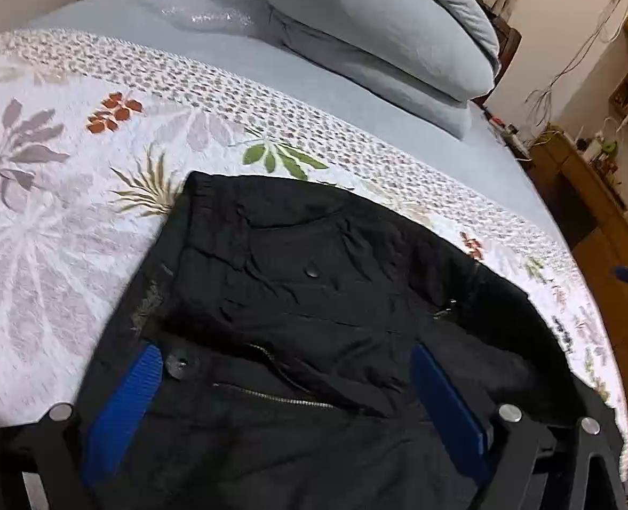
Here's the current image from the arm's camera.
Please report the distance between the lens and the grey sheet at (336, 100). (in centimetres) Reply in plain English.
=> The grey sheet at (336, 100) is at a depth of 65.2 cm.
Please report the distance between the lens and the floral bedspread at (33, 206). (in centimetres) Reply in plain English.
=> The floral bedspread at (33, 206) is at a depth of 19.5 cm.
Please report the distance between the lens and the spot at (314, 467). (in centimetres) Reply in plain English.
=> The spot at (314, 467) is at a depth of 18.3 cm.
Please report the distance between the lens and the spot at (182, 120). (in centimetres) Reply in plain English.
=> The spot at (182, 120) is at a depth of 36.4 cm.
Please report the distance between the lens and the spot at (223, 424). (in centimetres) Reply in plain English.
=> The spot at (223, 424) is at a depth of 17.9 cm.
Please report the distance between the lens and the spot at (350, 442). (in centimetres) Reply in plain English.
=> The spot at (350, 442) is at a depth of 20.6 cm.
